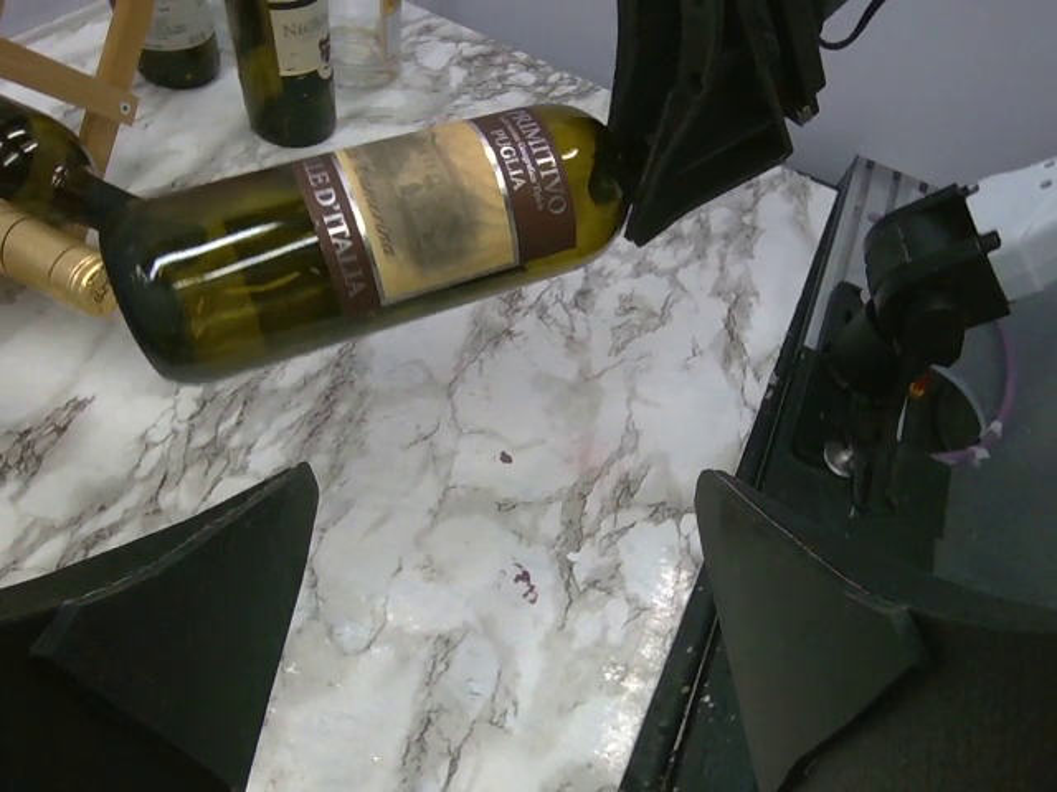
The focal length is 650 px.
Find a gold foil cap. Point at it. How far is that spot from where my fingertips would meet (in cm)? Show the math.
Where the fingertips would meet: at (504, 486), depth ≈ 14.9 cm
Gold foil cap: at (42, 256), depth ≈ 27.3 cm
Ahead = object depth − fingertip depth = 27.3 − 14.9 = 12.4 cm
Right of the fingertips ≈ -20.3 cm
Down from the fingertips ≈ -8.2 cm
Straight-line distance = √(ahead² + right² + down²) = √(12.4² + (-20.3)² + (-8.2)²) = 25.2 cm
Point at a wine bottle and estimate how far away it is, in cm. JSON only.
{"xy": [50, 180], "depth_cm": 36.3}
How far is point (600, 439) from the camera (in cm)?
44.0
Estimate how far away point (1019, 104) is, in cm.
59.2
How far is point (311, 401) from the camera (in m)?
0.419
